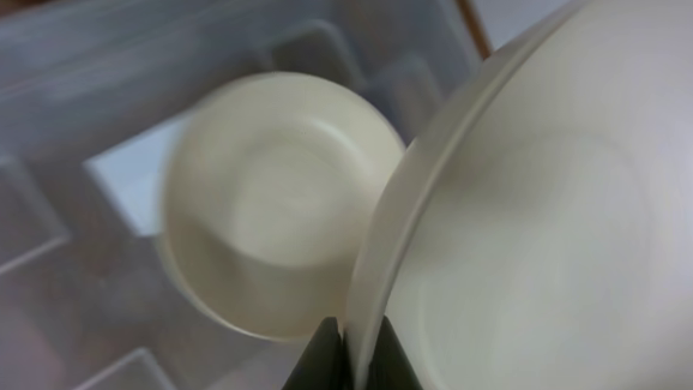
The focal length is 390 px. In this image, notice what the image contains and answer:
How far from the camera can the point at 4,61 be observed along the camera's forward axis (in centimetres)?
28.3

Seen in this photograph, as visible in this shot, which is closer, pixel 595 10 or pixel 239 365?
pixel 595 10

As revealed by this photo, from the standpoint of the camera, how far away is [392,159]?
35.2 centimetres

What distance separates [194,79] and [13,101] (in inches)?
5.07

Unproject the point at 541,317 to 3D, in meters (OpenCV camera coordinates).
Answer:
(0.072, 0.045, 0.142)

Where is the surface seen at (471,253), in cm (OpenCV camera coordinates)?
(4.2, 1.9, 12.9)

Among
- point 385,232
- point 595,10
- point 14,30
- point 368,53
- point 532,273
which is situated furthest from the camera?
point 368,53

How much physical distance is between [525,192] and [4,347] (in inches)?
14.04

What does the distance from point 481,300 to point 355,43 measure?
0.314m

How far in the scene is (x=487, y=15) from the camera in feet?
1.419

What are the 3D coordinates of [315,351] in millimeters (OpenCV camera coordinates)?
(-6, 30, 74)

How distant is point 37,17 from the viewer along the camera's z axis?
0.291 metres

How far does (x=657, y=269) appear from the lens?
146 millimetres

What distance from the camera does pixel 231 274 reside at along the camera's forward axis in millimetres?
313

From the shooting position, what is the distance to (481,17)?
0.440 m

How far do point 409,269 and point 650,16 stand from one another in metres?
0.098

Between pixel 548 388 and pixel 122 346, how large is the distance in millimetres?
300

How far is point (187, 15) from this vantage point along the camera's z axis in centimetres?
33.0

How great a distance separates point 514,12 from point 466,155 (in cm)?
36.5

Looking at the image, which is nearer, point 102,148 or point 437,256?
point 437,256

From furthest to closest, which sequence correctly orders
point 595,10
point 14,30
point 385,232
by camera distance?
1. point 14,30
2. point 595,10
3. point 385,232

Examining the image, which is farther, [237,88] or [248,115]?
[248,115]

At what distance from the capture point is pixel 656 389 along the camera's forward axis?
0.150 metres
